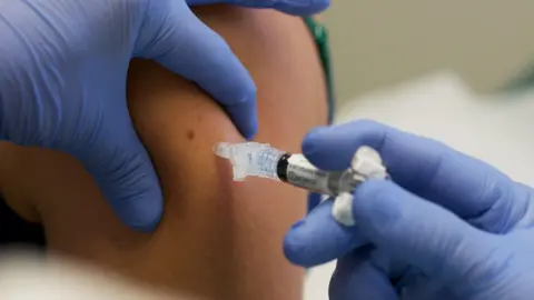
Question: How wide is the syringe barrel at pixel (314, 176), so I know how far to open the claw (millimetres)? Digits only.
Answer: 8

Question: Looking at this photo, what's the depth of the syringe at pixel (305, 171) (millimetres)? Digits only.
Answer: 439

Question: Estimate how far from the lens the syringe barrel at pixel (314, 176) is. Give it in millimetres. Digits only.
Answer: 437

